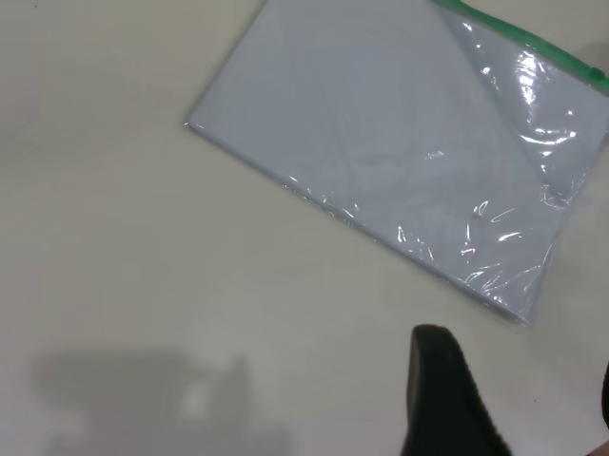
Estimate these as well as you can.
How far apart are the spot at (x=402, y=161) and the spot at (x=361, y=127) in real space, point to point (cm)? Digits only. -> 4.5
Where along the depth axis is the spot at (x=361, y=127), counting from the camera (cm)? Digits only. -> 49.2
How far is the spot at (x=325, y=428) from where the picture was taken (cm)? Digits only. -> 43.2
